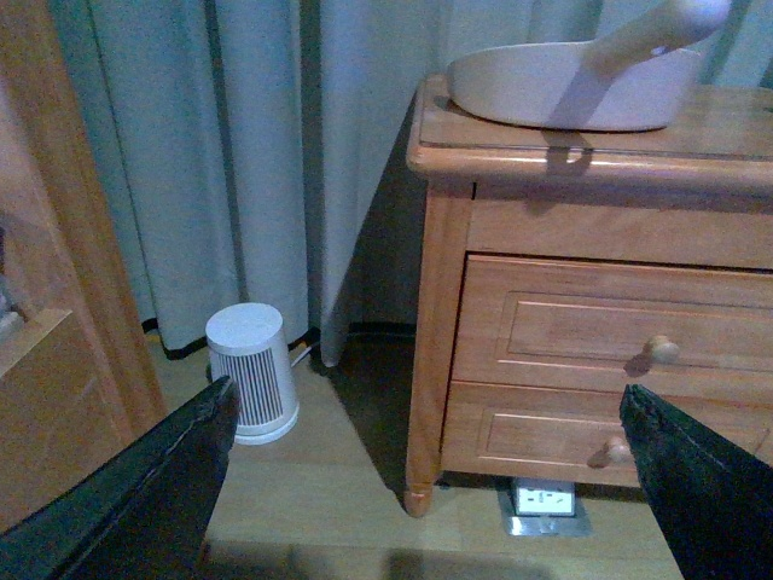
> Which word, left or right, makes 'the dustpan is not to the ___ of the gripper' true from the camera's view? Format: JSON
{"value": "left"}
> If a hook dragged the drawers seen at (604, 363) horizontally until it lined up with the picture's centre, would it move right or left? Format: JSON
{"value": "left"}
